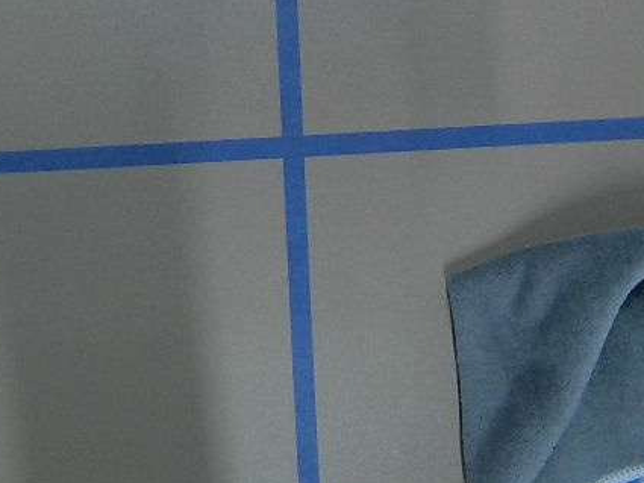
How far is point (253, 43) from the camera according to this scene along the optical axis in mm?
322

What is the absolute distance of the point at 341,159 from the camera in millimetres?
328

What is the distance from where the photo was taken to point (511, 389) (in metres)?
0.332

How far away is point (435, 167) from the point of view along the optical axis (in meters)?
0.331

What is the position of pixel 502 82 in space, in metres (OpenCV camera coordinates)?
(0.084, -0.074, 0.329)

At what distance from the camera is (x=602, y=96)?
33.1 cm

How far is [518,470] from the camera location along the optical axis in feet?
1.066

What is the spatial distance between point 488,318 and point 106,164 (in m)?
0.193

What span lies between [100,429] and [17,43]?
18.6 cm

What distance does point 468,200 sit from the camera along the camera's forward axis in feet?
1.093

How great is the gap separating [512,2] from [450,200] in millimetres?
96

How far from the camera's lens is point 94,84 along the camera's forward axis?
320 mm

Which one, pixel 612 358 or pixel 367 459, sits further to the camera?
pixel 367 459

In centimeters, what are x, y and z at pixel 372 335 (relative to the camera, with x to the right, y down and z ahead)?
(2.4, 4.5, 33.6)

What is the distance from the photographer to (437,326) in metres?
0.338

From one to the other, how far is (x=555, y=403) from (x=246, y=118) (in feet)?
0.624

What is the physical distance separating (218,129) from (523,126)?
0.467 feet

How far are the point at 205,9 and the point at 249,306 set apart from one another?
0.140 metres

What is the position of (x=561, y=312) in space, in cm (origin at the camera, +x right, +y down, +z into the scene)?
(10.7, 3.2, 31.9)
